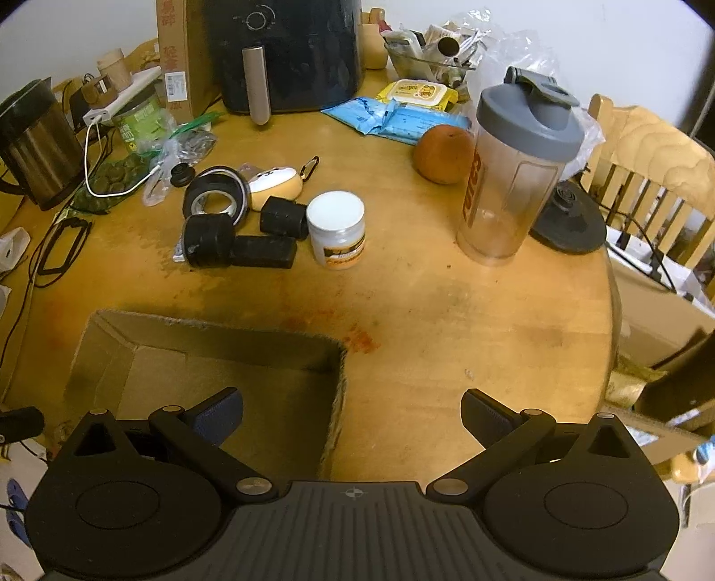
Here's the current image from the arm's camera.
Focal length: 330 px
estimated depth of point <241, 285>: 337 mm
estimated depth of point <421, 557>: 39 mm
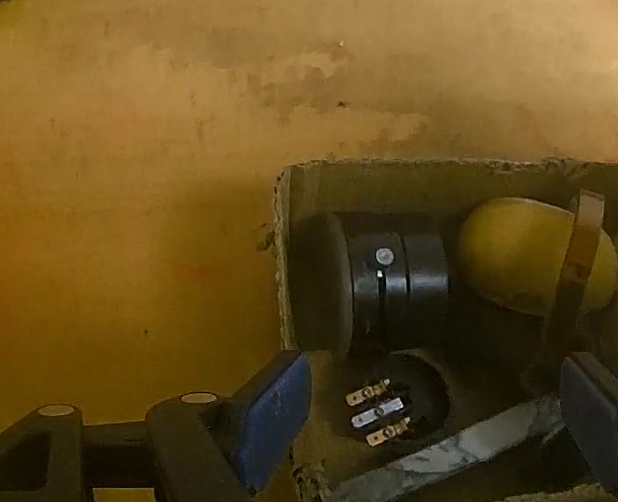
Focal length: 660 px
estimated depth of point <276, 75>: 368 mm
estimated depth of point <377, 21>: 396 mm
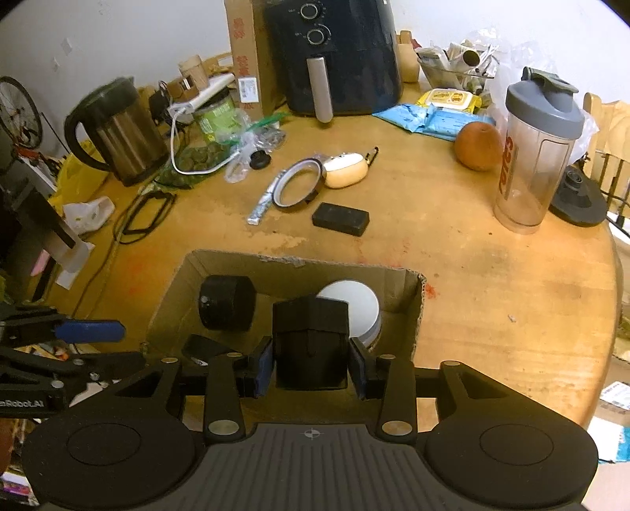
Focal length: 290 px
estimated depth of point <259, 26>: 435 mm
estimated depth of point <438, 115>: 436 mm
